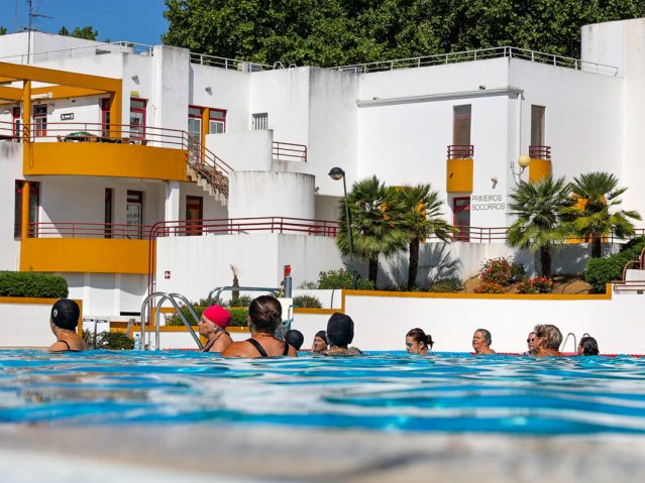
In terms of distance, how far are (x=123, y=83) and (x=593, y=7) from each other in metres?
20.4

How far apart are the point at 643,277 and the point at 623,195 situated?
845 centimetres

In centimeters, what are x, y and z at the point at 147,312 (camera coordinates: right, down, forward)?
(-479, 194, 3560)

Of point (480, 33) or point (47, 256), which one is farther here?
point (480, 33)

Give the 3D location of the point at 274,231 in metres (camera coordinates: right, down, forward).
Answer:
(-1.38, -0.29, 37.04)

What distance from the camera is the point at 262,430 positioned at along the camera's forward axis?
4.85 m

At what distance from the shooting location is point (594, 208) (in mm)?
36182

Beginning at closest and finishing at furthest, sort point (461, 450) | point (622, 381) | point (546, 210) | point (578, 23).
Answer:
point (461, 450)
point (622, 381)
point (546, 210)
point (578, 23)

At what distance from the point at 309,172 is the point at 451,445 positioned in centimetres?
3765

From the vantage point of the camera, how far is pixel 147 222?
42.6 m

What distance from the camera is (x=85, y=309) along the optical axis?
38495 mm

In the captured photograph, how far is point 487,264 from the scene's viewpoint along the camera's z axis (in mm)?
37941

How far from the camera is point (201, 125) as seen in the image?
4319 centimetres

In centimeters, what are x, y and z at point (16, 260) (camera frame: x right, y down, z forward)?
(-913, 57, 3864)

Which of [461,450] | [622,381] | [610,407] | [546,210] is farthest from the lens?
[546,210]

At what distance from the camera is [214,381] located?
24.8ft

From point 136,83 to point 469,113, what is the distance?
420 inches

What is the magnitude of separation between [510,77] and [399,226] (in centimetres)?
677

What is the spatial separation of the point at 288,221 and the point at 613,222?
30.1ft

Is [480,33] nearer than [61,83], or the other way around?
[61,83]

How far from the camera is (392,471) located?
3.98 meters

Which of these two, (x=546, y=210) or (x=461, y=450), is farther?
(x=546, y=210)

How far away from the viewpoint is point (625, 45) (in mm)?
43049
